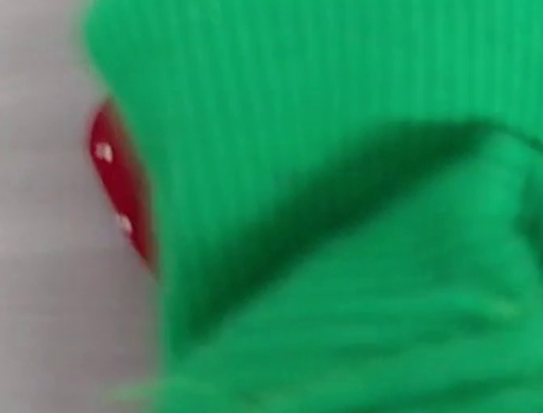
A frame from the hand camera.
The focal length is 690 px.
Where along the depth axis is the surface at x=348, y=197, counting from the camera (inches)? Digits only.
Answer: 3.1
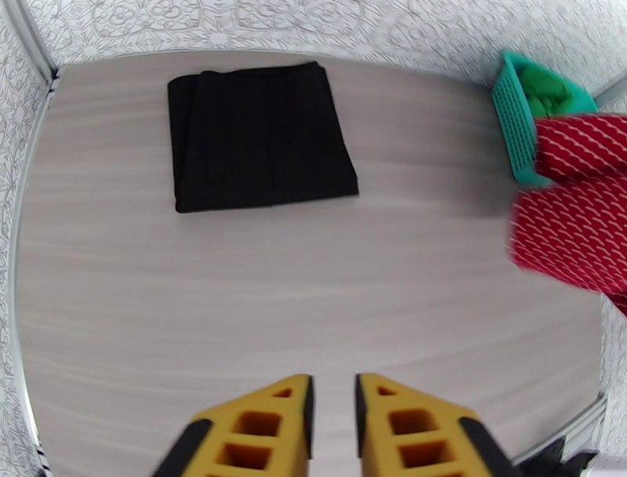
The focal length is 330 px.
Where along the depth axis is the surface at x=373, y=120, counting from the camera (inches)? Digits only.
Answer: 18.9
